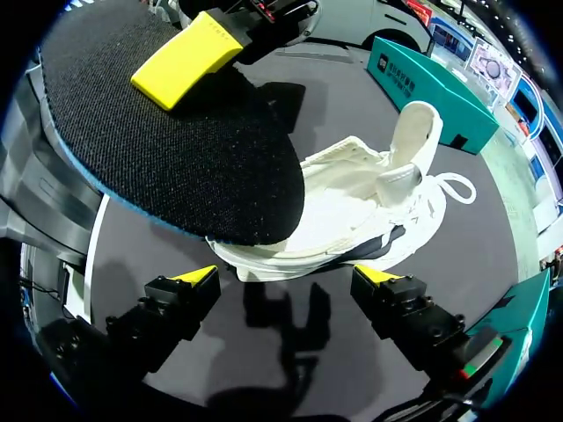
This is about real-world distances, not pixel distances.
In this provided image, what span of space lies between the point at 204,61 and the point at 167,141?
0.033m

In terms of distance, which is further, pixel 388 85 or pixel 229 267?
pixel 388 85

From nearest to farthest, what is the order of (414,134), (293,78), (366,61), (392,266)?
1. (414,134)
2. (392,266)
3. (293,78)
4. (366,61)

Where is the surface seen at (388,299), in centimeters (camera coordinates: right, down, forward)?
(4.6, 4.4, 6.6)

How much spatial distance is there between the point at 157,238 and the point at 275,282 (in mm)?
169

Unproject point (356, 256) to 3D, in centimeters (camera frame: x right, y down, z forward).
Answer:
(6.1, 4.6, 14.8)

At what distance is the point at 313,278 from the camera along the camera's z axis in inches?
7.57

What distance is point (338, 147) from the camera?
128 millimetres

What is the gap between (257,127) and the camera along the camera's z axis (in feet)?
0.271

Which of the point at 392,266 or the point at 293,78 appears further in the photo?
the point at 293,78

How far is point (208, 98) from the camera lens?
0.063 metres

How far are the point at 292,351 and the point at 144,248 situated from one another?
230 millimetres

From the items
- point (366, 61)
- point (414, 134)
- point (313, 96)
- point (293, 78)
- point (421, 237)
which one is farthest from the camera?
point (366, 61)

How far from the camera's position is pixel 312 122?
0.312 meters

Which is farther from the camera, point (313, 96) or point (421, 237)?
point (313, 96)

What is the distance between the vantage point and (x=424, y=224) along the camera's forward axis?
6.64 inches

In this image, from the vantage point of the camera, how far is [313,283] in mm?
190

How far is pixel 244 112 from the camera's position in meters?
0.078

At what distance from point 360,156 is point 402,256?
0.434 ft

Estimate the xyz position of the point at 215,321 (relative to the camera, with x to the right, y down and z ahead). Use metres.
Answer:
(-0.078, 0.132, 0.166)

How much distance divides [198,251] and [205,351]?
0.124 m

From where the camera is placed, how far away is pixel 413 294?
0.203 ft

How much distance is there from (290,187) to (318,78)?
45.5cm
